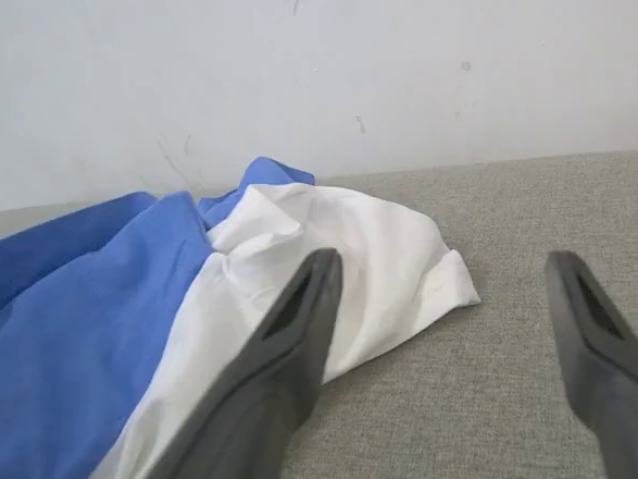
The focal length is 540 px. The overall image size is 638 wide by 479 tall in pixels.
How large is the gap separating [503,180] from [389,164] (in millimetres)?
235

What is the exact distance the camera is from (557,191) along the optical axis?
323 millimetres

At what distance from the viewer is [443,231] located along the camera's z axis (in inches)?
12.56

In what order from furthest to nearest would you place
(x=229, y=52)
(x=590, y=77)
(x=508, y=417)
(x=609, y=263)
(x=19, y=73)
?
(x=19, y=73) > (x=229, y=52) > (x=590, y=77) > (x=609, y=263) > (x=508, y=417)

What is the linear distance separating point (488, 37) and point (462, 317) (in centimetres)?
31.3

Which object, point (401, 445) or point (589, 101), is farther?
point (589, 101)

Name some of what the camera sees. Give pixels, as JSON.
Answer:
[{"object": "garment", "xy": [25, 318]}]

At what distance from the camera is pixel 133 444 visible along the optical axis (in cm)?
21.1

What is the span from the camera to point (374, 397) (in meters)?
0.23

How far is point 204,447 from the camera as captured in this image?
0.245 feet

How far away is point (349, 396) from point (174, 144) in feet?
1.71

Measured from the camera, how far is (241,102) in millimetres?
612

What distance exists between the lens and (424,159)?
563 mm

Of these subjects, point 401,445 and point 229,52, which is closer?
point 401,445

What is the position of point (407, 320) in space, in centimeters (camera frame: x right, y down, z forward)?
(4.1, 3.8, 25.4)

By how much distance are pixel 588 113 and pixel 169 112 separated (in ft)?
1.53

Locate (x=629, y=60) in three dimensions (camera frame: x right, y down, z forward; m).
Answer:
(0.267, -0.156, 0.416)

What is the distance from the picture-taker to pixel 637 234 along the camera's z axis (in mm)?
258
